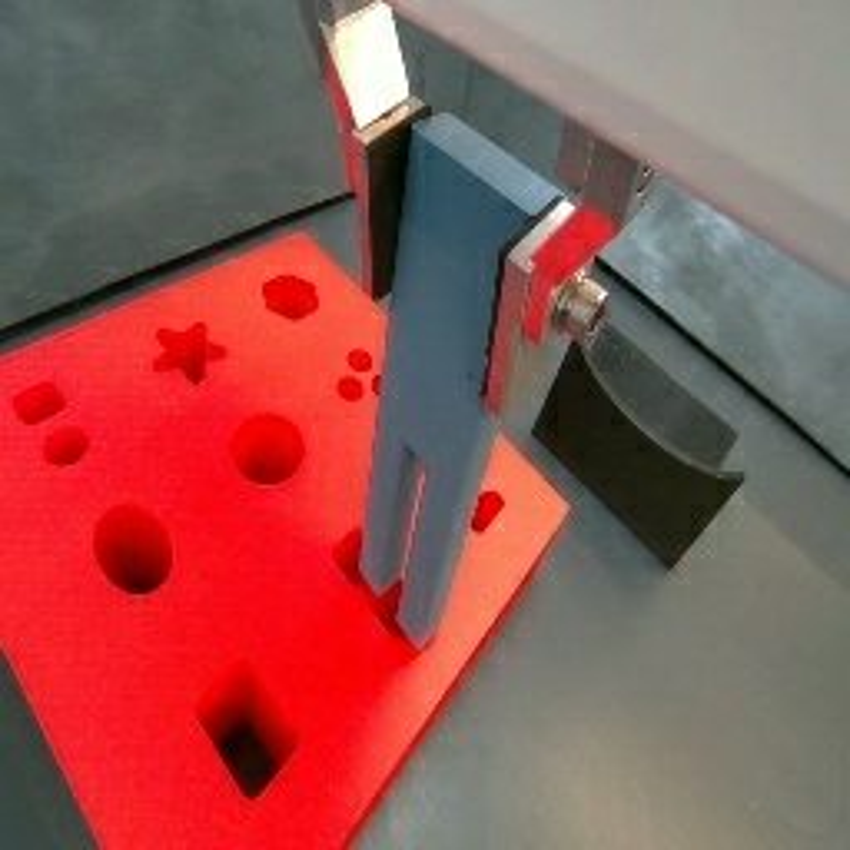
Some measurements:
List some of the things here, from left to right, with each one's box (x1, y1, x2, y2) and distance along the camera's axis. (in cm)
red board with holes: [0, 236, 568, 850], 20.0 cm
black curved block: [535, 325, 744, 568], 32.5 cm

